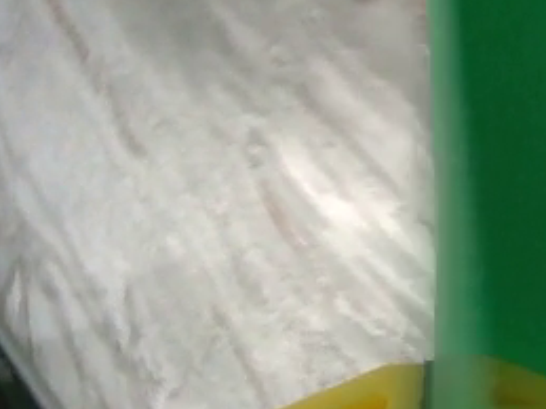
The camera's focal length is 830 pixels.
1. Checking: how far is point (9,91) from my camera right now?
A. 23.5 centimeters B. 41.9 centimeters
B. 41.9 centimeters
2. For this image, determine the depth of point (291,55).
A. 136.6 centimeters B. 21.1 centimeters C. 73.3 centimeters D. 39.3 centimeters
B. 21.1 centimeters
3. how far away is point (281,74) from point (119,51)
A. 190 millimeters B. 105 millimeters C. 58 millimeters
B. 105 millimeters
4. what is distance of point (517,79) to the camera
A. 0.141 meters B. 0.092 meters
A. 0.141 meters
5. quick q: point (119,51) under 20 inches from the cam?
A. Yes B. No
A. Yes
